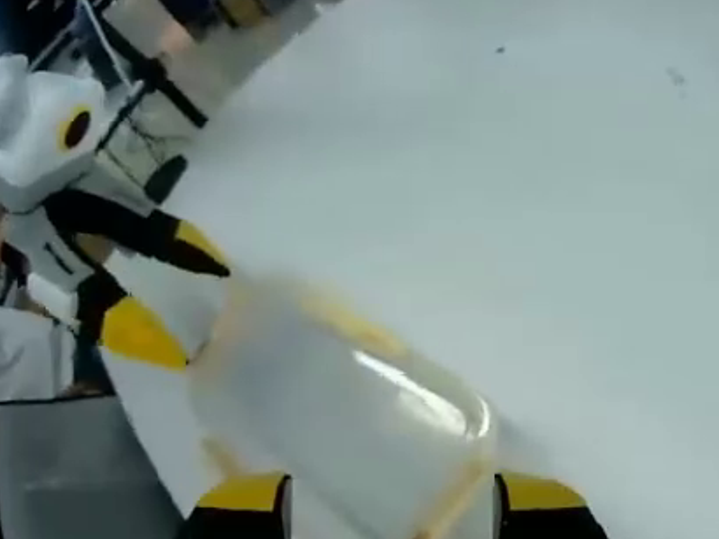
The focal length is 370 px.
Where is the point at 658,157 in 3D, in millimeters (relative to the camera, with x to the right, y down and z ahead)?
(241, -100, 222)

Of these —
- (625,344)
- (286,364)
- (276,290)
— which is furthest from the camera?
(276,290)

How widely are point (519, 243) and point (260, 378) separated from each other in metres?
0.227

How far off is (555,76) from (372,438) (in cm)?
38.1

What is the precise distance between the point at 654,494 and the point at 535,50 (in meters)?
0.448

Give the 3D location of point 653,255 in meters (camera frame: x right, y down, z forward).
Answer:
(0.198, -0.014, 0.194)

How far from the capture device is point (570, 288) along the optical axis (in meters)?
0.213

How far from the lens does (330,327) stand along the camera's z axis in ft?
0.921

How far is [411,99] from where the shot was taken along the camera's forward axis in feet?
1.256

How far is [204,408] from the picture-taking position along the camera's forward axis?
30.0cm

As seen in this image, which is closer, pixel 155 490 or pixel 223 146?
pixel 155 490

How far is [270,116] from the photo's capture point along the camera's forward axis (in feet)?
1.675

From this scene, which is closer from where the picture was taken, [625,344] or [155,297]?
[625,344]

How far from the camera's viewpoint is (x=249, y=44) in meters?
3.174

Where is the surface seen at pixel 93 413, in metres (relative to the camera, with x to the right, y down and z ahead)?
(-0.327, 0.163, 0.339)

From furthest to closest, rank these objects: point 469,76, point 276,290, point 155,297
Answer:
1. point 155,297
2. point 469,76
3. point 276,290

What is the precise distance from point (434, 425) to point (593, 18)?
21.10 inches

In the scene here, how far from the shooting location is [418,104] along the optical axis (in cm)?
37.2

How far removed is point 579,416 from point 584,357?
0.121 ft

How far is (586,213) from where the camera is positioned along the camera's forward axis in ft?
0.760

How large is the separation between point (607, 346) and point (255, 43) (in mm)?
3983

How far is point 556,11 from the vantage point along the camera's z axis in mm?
379
